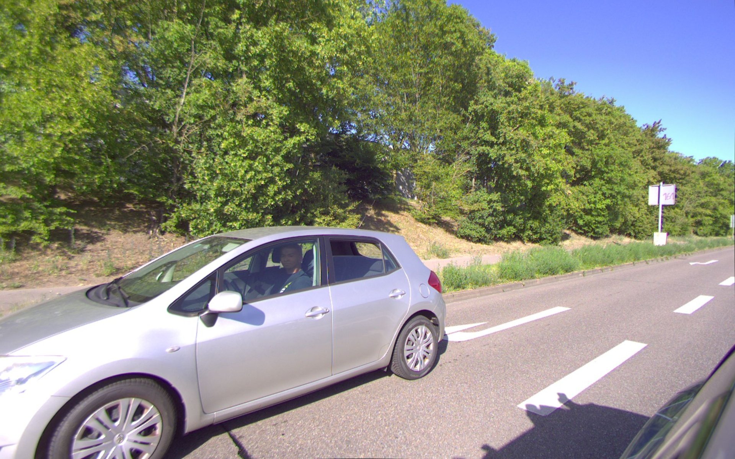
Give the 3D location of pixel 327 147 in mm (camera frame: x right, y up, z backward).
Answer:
(-1503, 3159, -16165)

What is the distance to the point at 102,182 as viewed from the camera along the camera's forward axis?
971 cm

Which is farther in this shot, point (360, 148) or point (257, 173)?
point (360, 148)

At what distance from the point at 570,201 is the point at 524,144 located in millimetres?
6799

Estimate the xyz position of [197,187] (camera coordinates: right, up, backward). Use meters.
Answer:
(-4.05, 0.89, -9.34)

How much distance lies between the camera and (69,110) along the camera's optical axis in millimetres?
7478

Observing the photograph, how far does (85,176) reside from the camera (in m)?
8.57

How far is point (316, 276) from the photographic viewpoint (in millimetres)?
4894

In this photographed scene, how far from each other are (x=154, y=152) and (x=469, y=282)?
9650mm

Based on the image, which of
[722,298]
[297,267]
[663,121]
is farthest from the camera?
[663,121]

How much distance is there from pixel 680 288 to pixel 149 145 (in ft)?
45.2

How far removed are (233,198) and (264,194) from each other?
0.81 metres

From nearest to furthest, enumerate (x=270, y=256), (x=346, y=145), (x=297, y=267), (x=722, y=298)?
(x=297, y=267), (x=270, y=256), (x=722, y=298), (x=346, y=145)

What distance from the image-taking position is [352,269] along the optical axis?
4455 mm

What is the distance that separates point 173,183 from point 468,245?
38.9 feet

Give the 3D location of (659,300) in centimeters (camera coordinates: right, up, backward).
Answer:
(630, -154, -805)

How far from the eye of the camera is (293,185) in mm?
10981

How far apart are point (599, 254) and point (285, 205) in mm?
11206

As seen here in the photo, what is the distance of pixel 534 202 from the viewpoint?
2130cm

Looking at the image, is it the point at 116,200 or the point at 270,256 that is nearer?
the point at 270,256

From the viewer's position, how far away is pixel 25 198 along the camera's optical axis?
8755 mm

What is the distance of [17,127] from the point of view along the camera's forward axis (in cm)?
753

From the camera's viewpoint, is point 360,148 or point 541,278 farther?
point 360,148
